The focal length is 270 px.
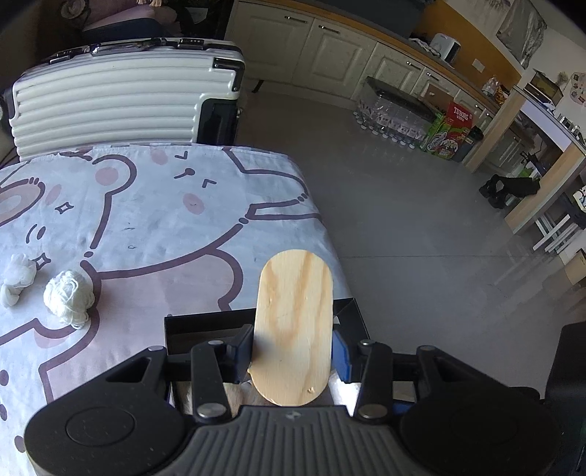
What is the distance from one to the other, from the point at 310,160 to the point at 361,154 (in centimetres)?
29.2

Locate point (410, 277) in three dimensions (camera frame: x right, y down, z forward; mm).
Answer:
(328, 28, 708)

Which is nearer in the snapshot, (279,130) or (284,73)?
(279,130)

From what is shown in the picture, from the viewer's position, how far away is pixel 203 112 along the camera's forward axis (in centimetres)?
42.4

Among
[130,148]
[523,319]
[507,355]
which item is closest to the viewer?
[130,148]

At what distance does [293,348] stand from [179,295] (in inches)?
8.46

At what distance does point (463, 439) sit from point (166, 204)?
1.388 feet

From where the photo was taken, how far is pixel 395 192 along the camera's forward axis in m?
0.947

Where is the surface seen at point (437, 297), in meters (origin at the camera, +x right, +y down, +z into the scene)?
(0.417, 0.087, 0.702)

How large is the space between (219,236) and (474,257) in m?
0.980

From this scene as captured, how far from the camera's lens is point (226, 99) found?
413 mm

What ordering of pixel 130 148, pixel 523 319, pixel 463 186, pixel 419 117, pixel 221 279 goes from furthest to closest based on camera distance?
pixel 463 186, pixel 419 117, pixel 523 319, pixel 130 148, pixel 221 279

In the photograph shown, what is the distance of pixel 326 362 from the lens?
0.443ft

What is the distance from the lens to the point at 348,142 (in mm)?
1069

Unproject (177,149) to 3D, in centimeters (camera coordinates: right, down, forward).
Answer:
(-21.0, -21.4, 43.5)

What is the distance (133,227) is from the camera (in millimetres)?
334

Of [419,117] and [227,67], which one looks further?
[419,117]

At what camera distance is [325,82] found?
116.0 cm

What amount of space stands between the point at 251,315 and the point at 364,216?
0.627 m

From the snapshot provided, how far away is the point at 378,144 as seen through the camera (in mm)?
1175

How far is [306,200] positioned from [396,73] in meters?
1.278

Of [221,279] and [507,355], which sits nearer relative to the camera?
[221,279]

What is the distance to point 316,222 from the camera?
44.9 cm
